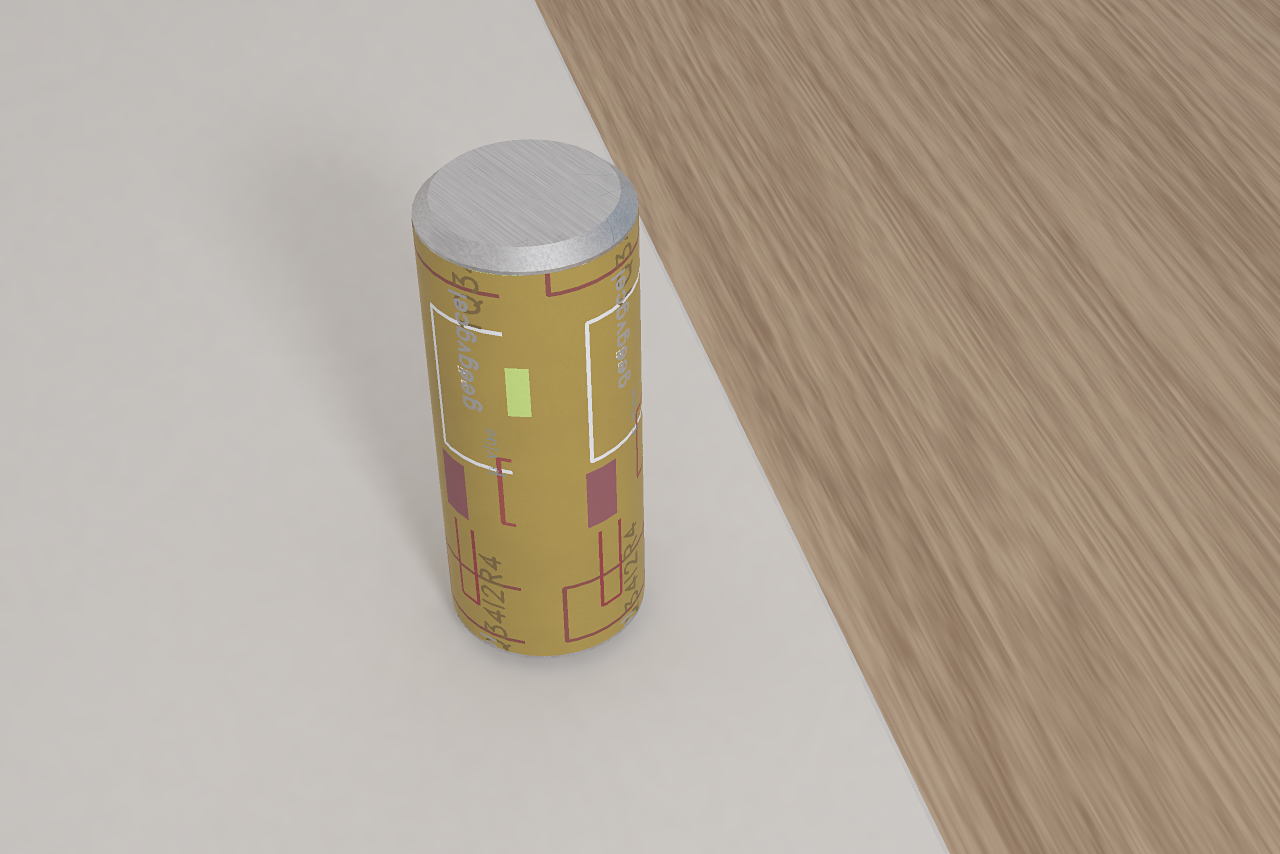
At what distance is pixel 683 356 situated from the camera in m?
0.622

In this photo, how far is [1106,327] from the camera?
1661 millimetres

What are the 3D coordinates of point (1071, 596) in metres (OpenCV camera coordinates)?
(0.313, 0.123, 1.419)

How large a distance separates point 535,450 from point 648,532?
0.097 metres

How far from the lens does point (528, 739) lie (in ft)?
1.646

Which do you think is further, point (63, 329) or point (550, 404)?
point (63, 329)

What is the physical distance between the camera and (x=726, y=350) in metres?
1.644

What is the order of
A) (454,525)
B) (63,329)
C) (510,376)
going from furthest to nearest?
(63,329)
(454,525)
(510,376)

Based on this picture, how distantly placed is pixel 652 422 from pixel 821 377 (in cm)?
102.9

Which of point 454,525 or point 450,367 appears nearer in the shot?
point 450,367

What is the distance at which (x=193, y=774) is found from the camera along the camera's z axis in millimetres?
495

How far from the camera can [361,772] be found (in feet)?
1.622

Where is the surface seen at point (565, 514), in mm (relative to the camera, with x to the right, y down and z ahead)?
(-19, 22, 485)

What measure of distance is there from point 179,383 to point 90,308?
0.178 ft

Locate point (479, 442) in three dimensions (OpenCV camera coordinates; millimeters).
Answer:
(-39, 4, 473)

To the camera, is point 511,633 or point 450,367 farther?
point 511,633

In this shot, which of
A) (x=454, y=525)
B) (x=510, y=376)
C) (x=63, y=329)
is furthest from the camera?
(x=63, y=329)

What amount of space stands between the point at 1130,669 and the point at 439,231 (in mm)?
1021

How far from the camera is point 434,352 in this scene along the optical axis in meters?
0.467

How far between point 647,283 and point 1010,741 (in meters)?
0.754

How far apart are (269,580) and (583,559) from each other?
0.337 feet

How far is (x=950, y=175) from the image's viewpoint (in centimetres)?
184.2

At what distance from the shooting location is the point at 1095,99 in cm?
194.3
